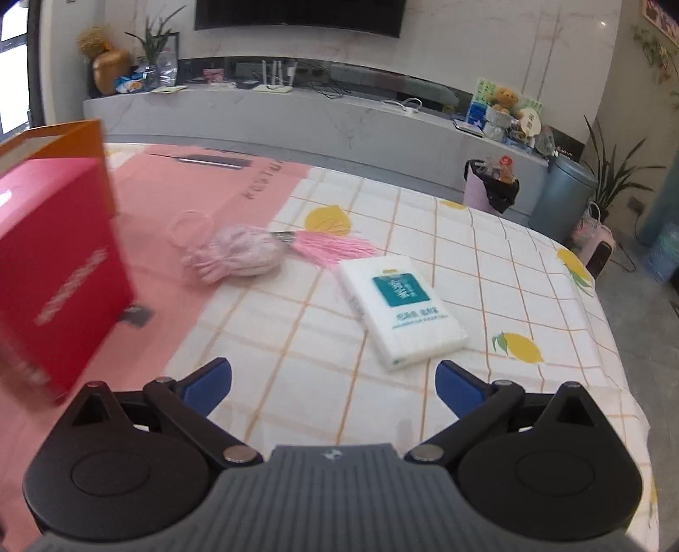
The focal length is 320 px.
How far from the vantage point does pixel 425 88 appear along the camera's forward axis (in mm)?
1413

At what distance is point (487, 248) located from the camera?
1.026ft

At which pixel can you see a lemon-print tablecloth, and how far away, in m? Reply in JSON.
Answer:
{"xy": [488, 271], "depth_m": 0.283}

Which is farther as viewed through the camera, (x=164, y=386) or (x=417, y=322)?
(x=417, y=322)

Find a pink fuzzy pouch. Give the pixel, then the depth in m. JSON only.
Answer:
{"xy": [237, 254], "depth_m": 0.228}

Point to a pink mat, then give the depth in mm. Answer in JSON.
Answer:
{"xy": [177, 199], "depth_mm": 307}

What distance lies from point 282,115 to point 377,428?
161.6cm

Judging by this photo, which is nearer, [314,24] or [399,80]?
[314,24]

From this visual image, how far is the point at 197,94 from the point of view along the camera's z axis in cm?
143.0

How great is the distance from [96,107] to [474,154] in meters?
2.53

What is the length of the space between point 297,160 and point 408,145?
0.54 m

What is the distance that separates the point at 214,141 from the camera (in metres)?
1.57

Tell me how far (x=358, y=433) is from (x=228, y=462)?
0.385 feet

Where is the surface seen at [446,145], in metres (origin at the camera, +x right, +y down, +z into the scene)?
(0.519, -0.667, 1.338)

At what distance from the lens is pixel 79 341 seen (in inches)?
6.10

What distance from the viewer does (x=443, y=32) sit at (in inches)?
45.55

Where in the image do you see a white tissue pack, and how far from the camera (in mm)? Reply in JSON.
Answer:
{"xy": [401, 308], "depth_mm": 221}

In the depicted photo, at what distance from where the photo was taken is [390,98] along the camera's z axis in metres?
1.50

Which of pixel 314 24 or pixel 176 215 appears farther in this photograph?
pixel 314 24

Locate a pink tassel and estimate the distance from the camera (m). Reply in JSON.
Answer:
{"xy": [335, 246], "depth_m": 0.277}

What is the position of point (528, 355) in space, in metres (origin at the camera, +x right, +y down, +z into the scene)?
(0.148, 0.053, 0.210)

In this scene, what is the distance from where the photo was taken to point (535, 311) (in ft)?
0.82
